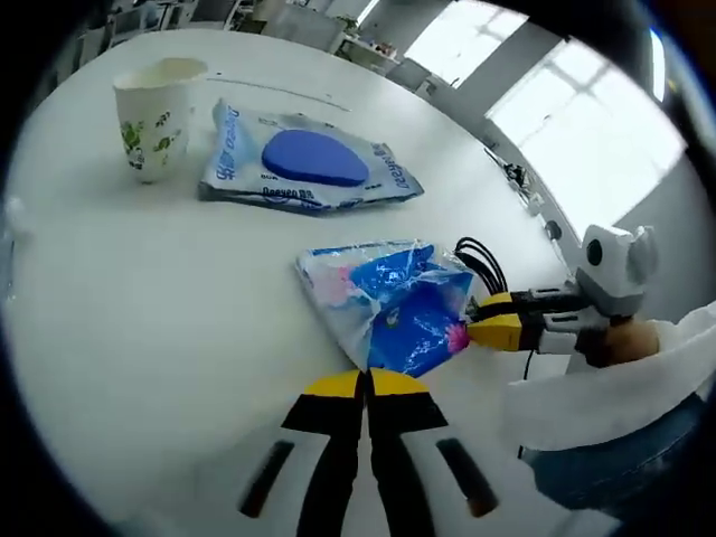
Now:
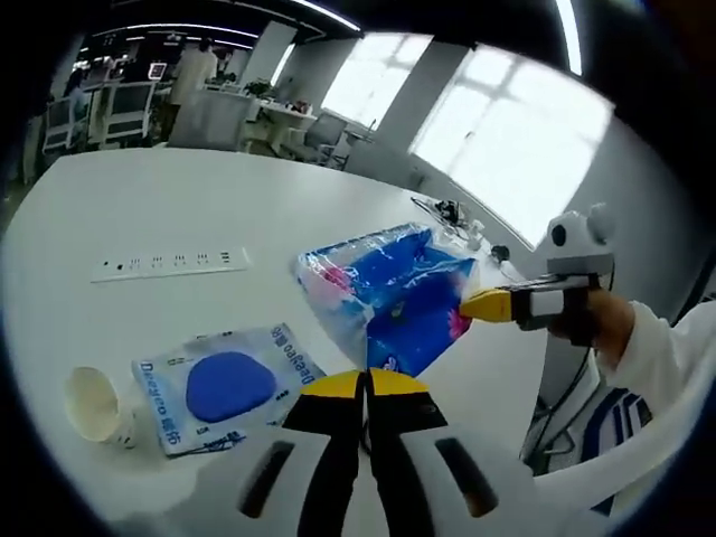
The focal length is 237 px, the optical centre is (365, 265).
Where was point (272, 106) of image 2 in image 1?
[356, 42]
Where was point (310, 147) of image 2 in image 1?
hidden
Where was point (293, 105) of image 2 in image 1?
[378, 45]
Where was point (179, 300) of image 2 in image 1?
[277, 103]
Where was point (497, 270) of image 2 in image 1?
[548, 242]
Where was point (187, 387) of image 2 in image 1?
[269, 141]
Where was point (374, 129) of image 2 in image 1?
[455, 86]
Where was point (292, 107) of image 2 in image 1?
[376, 47]
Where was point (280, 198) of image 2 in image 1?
[374, 90]
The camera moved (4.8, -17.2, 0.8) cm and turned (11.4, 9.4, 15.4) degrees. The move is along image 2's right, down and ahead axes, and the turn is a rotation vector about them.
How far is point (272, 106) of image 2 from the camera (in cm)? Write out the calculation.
In image 1: (356, 42)
Lens distortion: too large to triangulate
Depth by eye ≈ 245.4 cm
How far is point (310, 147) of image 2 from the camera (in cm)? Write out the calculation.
In image 1: hidden, so can't triangulate
Depth by eye ≈ 255.6 cm
